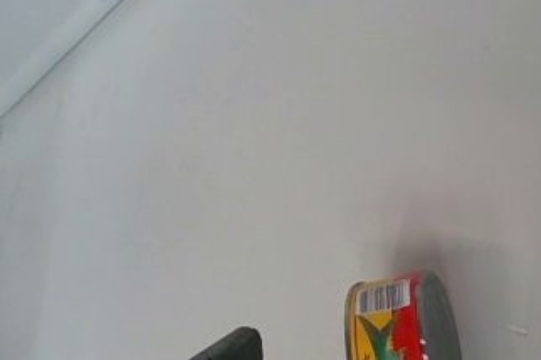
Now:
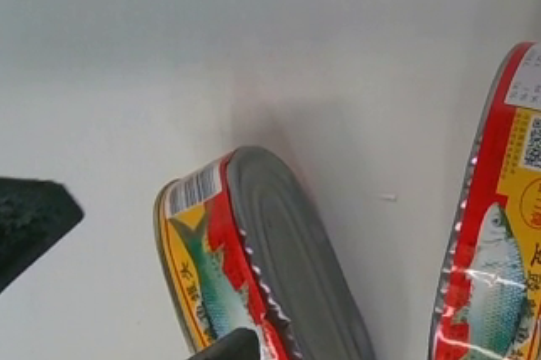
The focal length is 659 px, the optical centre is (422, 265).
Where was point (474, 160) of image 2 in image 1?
out of view
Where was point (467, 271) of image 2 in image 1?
out of view
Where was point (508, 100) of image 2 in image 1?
out of view
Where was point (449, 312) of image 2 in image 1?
out of view
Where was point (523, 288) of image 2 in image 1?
out of view
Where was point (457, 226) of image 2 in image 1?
out of view
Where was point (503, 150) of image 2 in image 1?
out of view
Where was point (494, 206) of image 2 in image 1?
out of view
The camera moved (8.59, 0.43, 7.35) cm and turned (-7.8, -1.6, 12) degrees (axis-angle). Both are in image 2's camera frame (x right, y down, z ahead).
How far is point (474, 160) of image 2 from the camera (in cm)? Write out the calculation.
Same point in image 1: out of view, so can't triangulate
Depth ≈ 23.0 cm
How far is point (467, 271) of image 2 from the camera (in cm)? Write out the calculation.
Same point in image 1: out of view, so can't triangulate
Depth ≈ 23.4 cm
